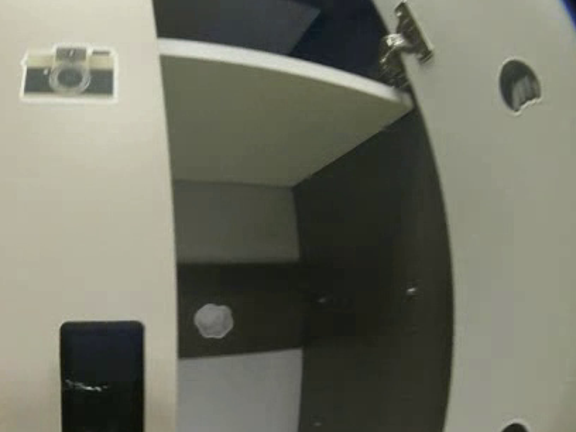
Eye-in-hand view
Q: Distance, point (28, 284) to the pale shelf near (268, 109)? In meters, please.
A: 0.264 m.
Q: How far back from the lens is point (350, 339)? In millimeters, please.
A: 491 mm.
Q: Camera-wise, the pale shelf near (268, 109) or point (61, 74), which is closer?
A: Point (61, 74).
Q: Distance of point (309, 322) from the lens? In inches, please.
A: 22.3 in.
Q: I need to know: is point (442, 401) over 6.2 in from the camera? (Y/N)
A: Y.
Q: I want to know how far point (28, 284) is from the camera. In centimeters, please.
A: 15.4 cm.
